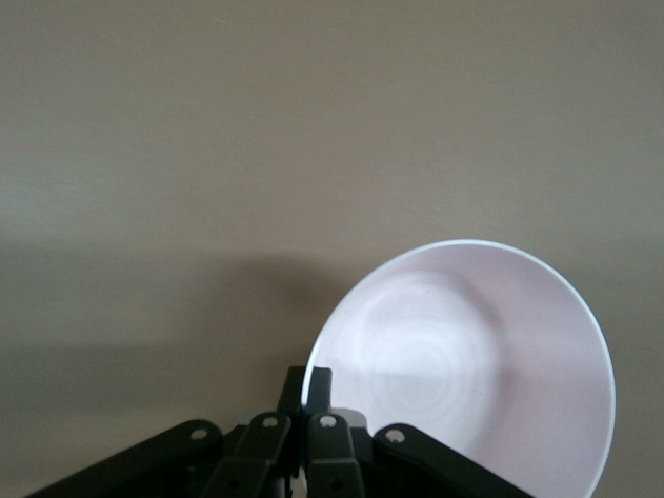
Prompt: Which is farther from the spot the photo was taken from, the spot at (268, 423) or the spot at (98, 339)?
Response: Measured from the camera, the farther of the spot at (268, 423) and the spot at (98, 339) is the spot at (98, 339).

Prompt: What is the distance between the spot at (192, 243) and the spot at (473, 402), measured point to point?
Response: A string stretched from the spot at (192, 243) to the spot at (473, 402) would measure 0.176 m.

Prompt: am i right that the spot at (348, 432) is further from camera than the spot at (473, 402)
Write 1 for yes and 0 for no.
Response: 0

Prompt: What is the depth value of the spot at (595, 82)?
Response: The spot at (595, 82) lies at roughly 0.299 m from the camera.

